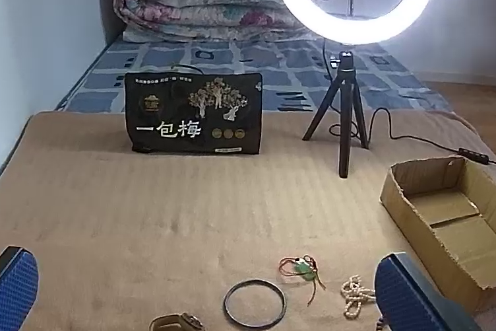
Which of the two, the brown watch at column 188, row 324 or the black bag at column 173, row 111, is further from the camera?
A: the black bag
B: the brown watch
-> A
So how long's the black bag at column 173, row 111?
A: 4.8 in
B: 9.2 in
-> B
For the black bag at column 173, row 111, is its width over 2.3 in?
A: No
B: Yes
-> B
